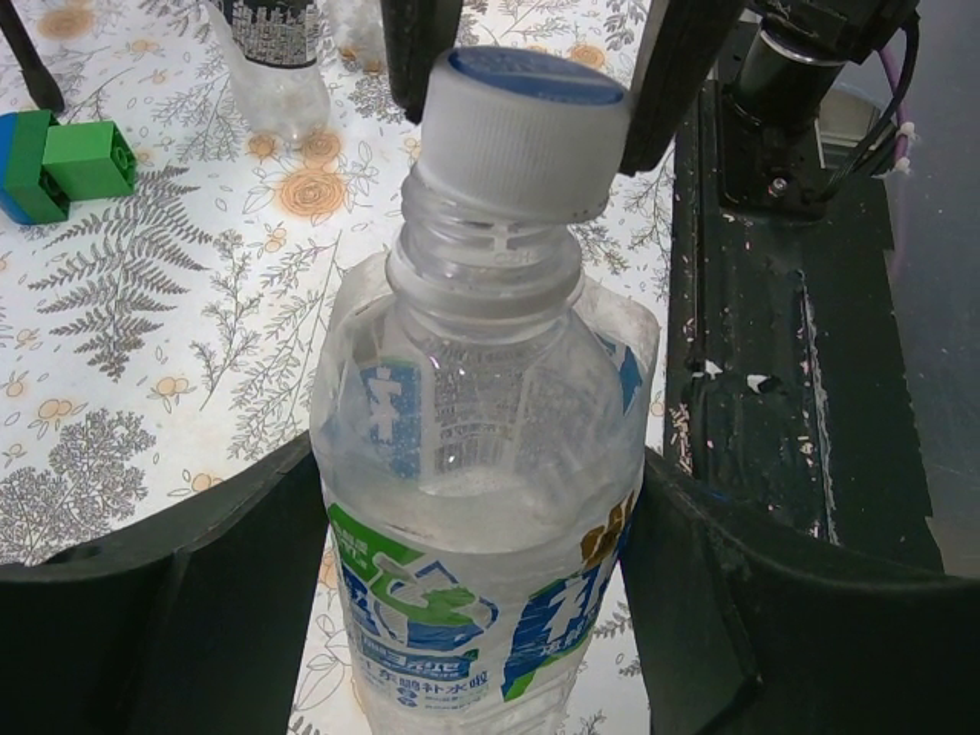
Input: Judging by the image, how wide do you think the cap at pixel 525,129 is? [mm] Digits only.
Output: 27
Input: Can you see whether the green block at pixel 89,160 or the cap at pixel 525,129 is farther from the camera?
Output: green block
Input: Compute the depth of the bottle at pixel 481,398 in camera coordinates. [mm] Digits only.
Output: 102
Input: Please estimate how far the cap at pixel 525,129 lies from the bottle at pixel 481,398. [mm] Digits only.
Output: 44
